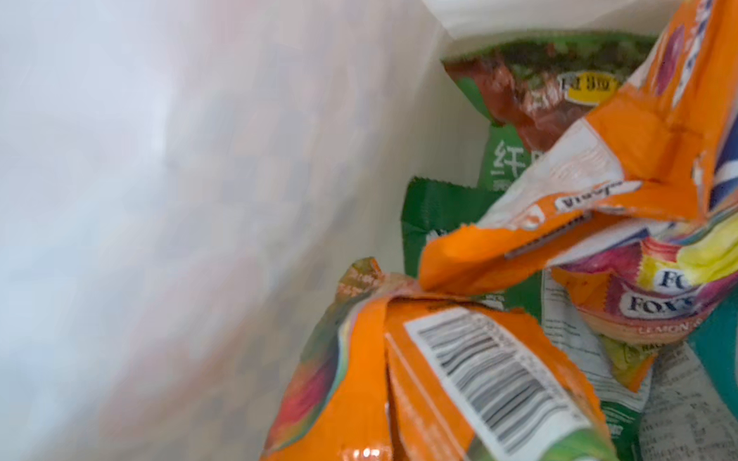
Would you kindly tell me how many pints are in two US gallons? There are 16 US pints in two US gallons.
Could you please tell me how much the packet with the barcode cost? I'm sorry, but the price of that packet can't be told from the photo.
Depth of the spot at pixel (105, 343) from the viewer? A rough figure will do. About 11 cm.
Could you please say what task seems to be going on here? Possibly packing or picking snack packets
Given the green packet seen at (537, 68) and the spot at pixel (378, 426), return the one farther from the camera. The green packet seen at (537, 68).
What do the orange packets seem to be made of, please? They seem to be made of thin, flexible plastic film.
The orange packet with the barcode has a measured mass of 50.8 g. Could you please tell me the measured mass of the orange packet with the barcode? 50.8 g
